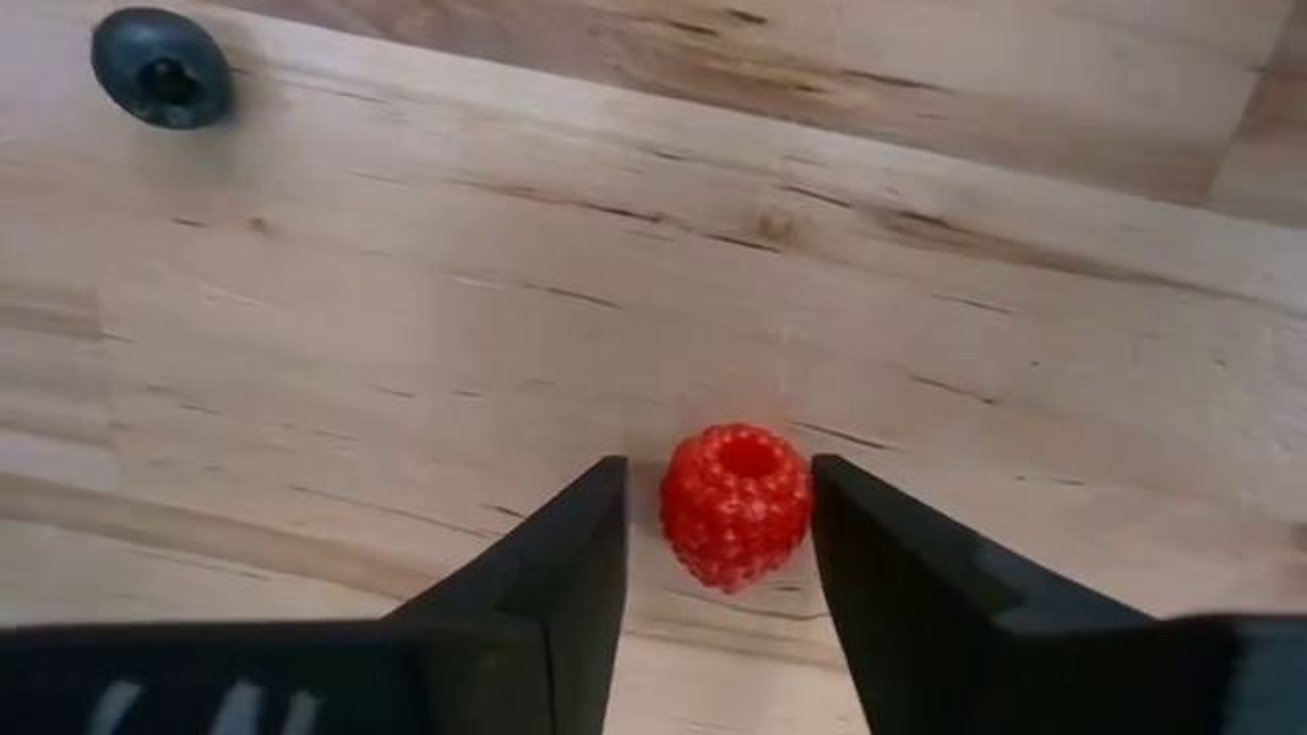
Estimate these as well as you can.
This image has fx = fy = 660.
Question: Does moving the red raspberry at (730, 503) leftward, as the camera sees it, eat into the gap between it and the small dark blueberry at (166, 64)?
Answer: yes

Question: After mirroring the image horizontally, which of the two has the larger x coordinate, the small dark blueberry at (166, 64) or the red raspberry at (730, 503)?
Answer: the small dark blueberry

